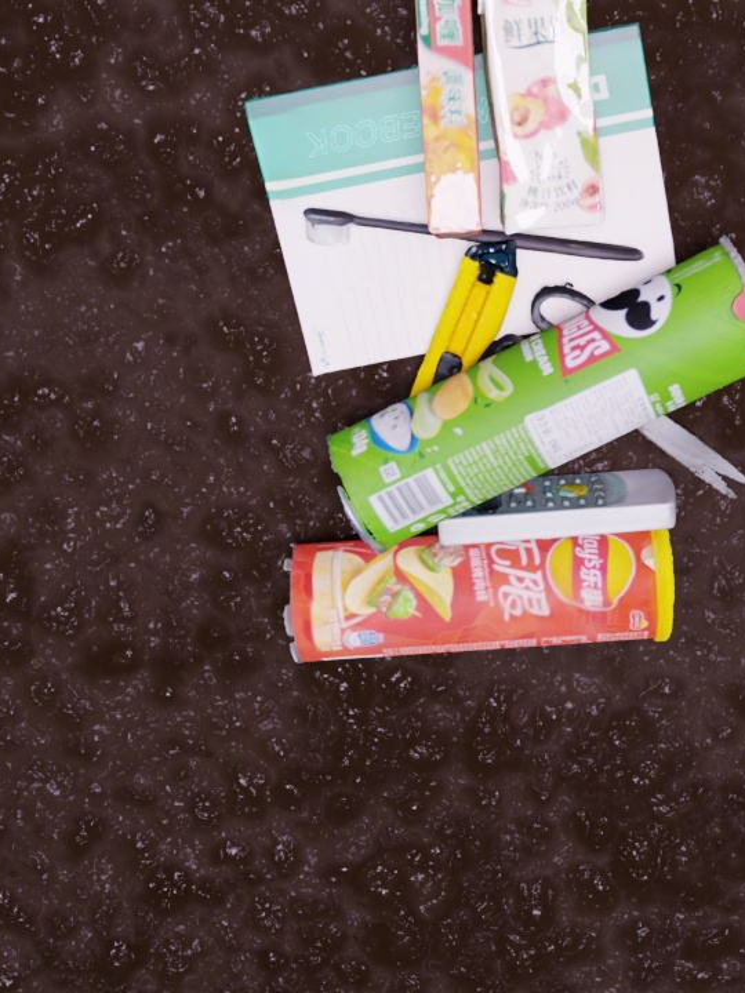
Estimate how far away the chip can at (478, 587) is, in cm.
72.6
